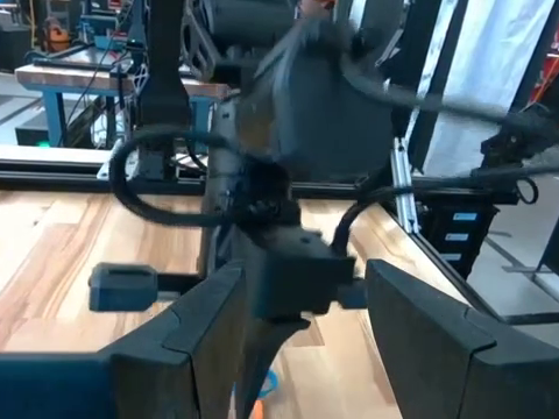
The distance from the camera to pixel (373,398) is 29.3 centimetres.
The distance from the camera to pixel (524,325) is 169.5 centimetres.
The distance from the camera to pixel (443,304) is 7.6 centimetres.
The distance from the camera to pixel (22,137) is 185.2 centimetres.
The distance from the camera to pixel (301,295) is 18.4 centimetres.
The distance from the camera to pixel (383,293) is 9.2 centimetres.
